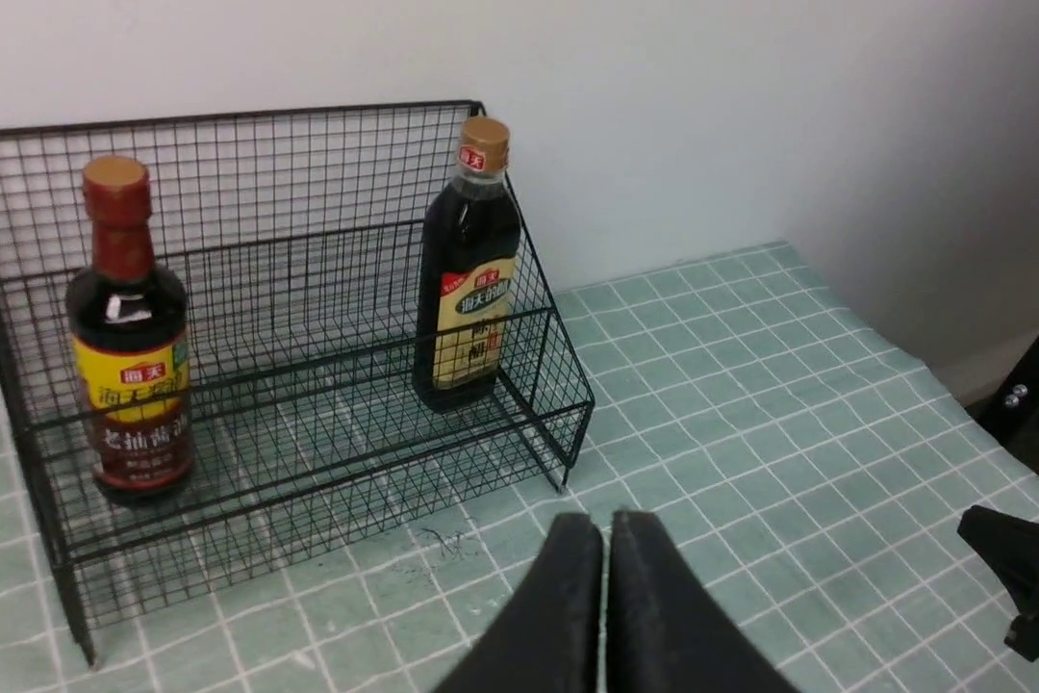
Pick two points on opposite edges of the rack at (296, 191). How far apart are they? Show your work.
Actual span ~ 31.7 cm
Opposite edges: (187, 118), (343, 544)
Apparent span = sqrt((343 - 187)**2 + (544 - 118)**2) = 454 px
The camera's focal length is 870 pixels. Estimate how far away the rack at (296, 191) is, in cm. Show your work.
Distance from the camera = focal length * actual span / apparent span = 870 * 31.7 / 454 = 60.7 cm
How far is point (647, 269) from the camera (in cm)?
98.2
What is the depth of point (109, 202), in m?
0.440
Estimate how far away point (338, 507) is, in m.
0.658
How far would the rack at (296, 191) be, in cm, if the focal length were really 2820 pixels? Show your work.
Distance from the camera = focal length * actual span / apparent span = 2820 * 31.7 / 454 = 196.9 cm
